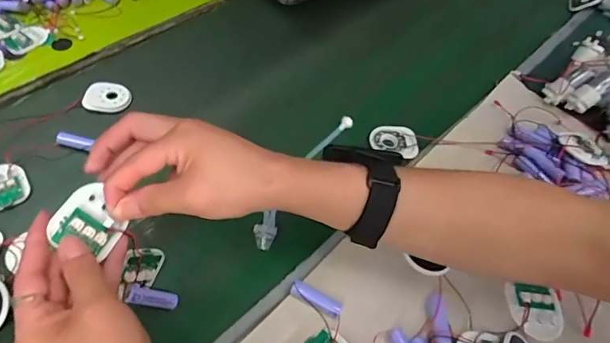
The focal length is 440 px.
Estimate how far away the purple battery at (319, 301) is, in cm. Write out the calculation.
Edges: (292, 285), (341, 312)
True size: about 5.2 cm
Size in the image = sqrt((341 - 292)^2 + (312 - 285)^2) = 56 px
Depth = focal length * true size / size in the image = 440 * 5.2 / 56 = 40.9 cm
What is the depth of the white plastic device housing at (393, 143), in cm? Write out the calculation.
Edges: (368, 134), (419, 151)
True size: about 6.6 cm
Size in the image = sqrt((419 - 368)^2 + (151 - 134)^2) = 54 px
Depth = focal length * true size / size in the image = 440 * 6.6 / 54 = 53.8 cm
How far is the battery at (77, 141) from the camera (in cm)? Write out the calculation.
Edges: (55, 137), (92, 146)
True size: about 4.5 cm
Size in the image = sqrt((92 - 55)^2 + (146 - 137)^2) = 38 px
Depth = focal length * true size / size in the image = 440 * 4.5 / 38 = 52.1 cm
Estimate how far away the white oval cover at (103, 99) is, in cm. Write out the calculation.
Edges: (83, 94), (131, 102)
True size: about 6.3 cm
Size in the image = sqrt((131 - 83)^2 + (102 - 94)^2) = 49 px
Depth = focal length * true size / size in the image = 440 * 6.3 / 49 = 56.6 cm
